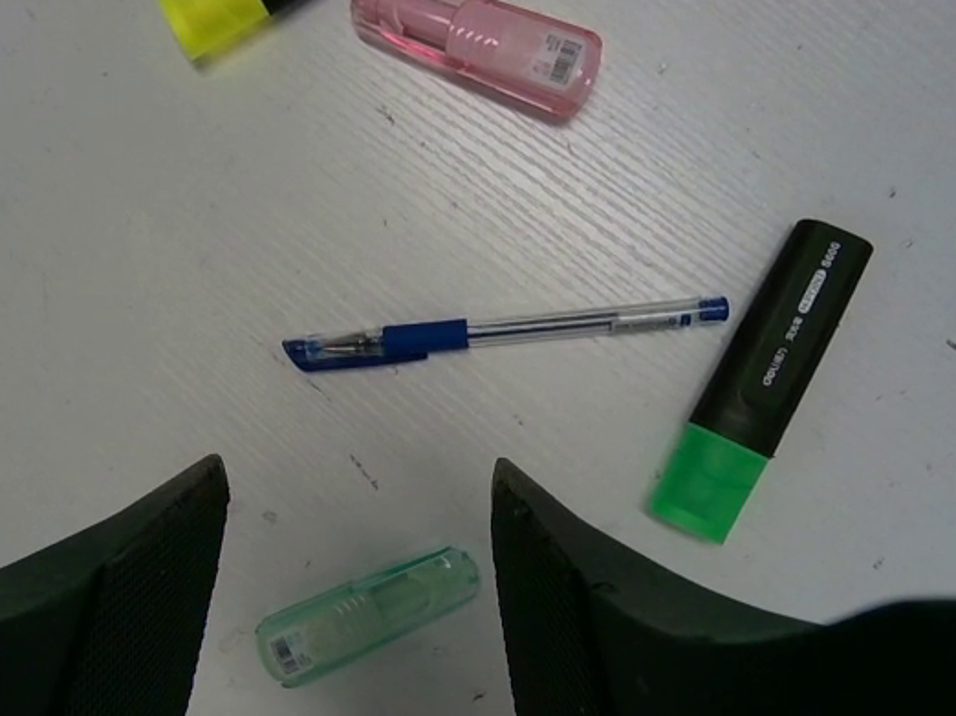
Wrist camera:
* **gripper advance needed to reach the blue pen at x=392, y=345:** 8.8 cm
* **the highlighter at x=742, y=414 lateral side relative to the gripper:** right
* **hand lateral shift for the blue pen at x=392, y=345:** 0.8 cm to the right
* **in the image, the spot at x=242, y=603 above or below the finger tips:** below
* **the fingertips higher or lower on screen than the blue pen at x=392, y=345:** lower
